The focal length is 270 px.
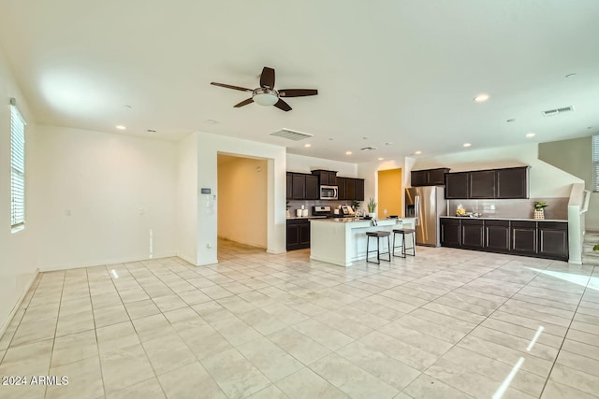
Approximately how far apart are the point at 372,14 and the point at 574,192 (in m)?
7.07

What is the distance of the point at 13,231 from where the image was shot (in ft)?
11.3

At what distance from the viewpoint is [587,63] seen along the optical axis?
290 centimetres

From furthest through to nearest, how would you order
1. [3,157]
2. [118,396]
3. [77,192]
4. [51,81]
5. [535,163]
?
[535,163], [77,192], [51,81], [3,157], [118,396]

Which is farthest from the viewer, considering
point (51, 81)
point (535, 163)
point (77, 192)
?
point (535, 163)

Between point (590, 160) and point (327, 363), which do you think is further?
point (590, 160)

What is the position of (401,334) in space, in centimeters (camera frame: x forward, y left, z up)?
(270, -103, -136)

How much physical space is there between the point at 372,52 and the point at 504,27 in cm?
110

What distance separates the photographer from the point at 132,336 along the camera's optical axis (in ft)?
8.85

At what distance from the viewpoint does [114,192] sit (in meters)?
5.91

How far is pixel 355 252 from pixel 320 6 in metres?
4.92

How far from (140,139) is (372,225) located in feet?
18.7

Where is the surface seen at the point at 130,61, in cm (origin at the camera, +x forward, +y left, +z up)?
(289, 181, 149)

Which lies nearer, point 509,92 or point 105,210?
point 509,92

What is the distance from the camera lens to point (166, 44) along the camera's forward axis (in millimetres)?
2582

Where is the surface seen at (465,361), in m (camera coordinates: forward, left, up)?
(2.26, -1.40, -1.36)

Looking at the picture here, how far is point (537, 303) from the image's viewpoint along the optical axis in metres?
3.57

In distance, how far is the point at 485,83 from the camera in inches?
133

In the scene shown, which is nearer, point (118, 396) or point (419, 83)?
point (118, 396)

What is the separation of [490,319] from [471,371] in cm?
127

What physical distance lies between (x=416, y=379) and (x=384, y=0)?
2.86 meters

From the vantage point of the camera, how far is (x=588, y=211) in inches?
246

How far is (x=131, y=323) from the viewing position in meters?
2.99
